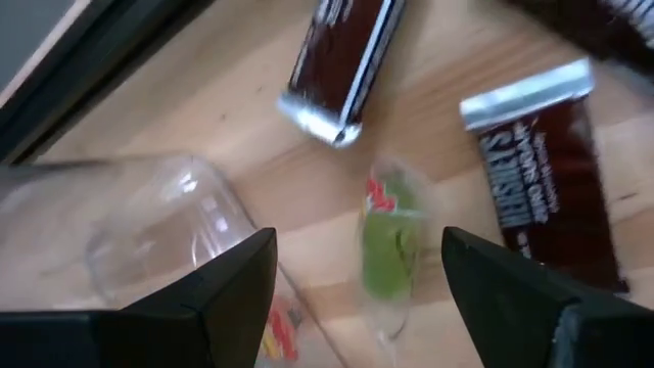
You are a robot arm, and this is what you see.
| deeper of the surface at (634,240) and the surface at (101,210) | The surface at (101,210). |
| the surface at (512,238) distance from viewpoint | 10 centimeters. |
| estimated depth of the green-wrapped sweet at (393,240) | 12 centimeters. |
